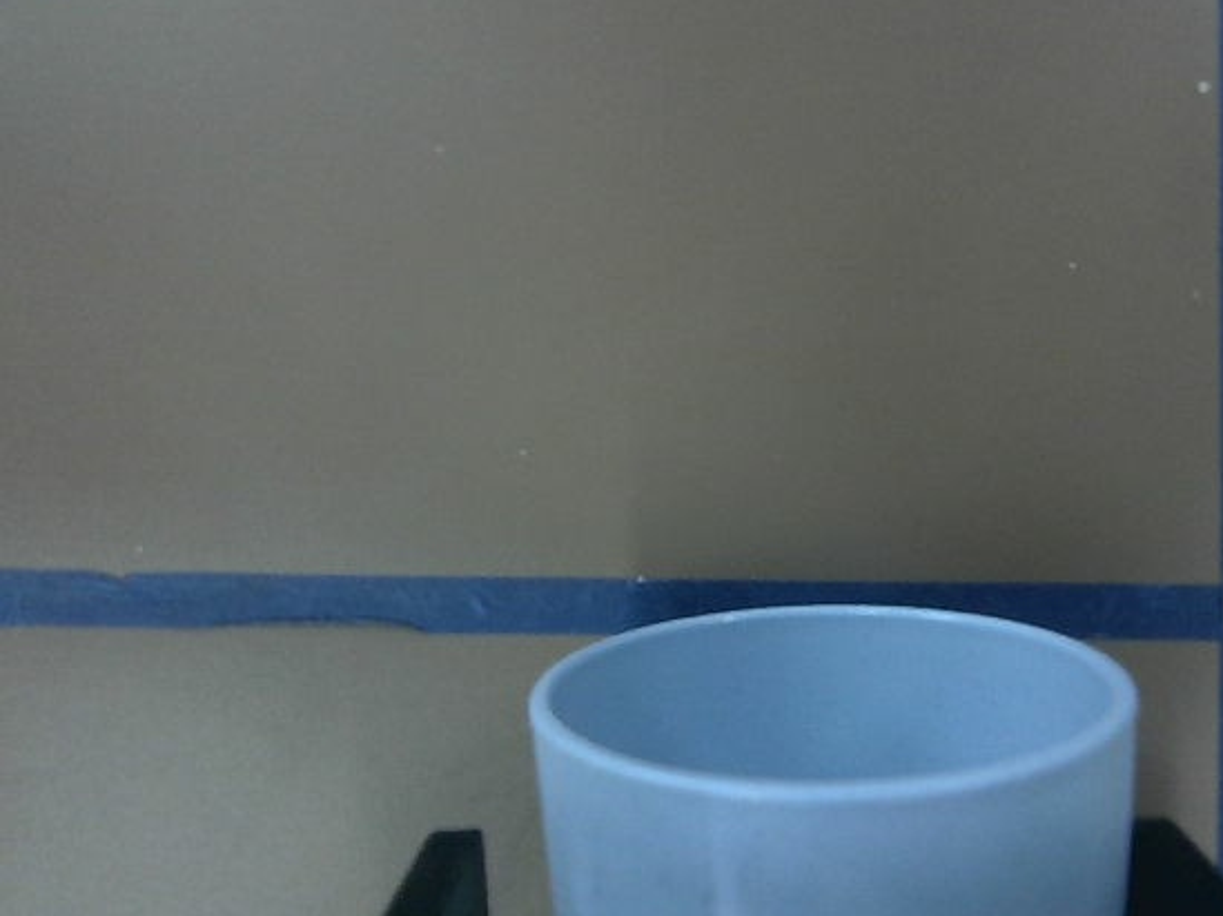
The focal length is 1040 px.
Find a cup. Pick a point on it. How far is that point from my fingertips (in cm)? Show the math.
Where the fingertips would meet: pixel (794, 848), depth ≈ 16.0 cm
Cup: pixel (809, 805), depth ≈ 11.0 cm
Forward = object depth - fingertip depth = 11.0 - 16.0 = -5.0 cm
Right of the fingertips ≈ -0.2 cm
Down from the fingertips ≈ -2.3 cm
Total distance = √(forward² + right² + down²) = √((-5.0)² + (-0.2)² + (-2.3)²) = 5.5 cm
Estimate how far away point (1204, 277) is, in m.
0.183
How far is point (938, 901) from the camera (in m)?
0.112
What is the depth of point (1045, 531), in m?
0.182
